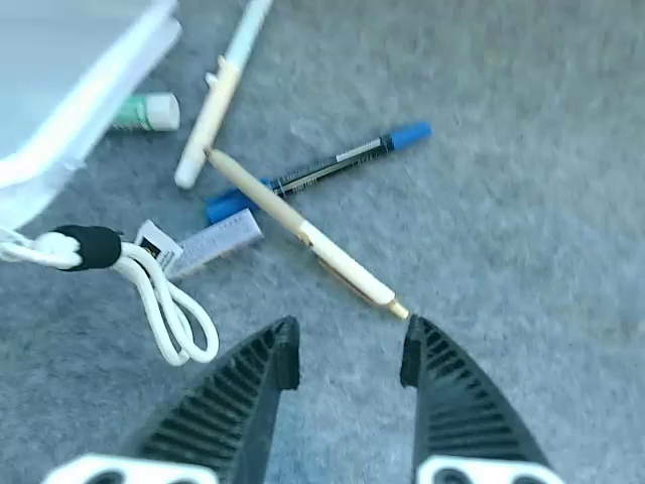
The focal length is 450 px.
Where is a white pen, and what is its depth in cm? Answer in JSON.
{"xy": [223, 92], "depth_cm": 26.6}
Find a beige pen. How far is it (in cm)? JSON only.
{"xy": [302, 232], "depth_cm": 24.7}
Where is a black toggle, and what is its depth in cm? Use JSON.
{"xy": [89, 245], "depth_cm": 15.3}
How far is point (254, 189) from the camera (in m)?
0.246
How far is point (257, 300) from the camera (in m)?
0.255
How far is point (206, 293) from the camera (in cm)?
25.4
